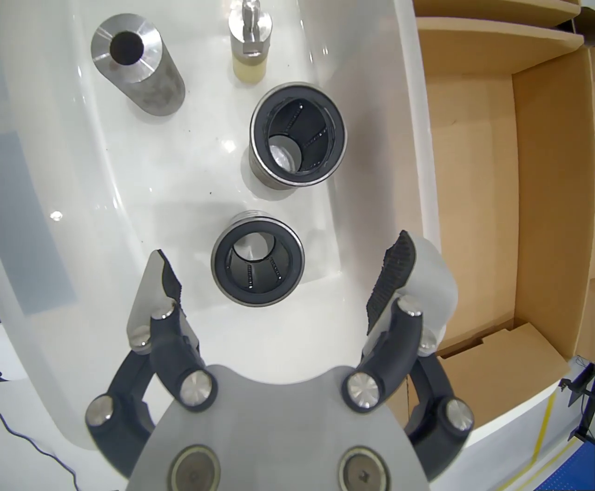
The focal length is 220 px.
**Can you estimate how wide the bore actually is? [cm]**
About 1.8 cm.

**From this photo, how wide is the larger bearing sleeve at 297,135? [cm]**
About 5.0 cm.

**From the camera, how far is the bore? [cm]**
About 11.3 cm.

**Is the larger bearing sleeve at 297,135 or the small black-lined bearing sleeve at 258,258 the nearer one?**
The larger bearing sleeve.

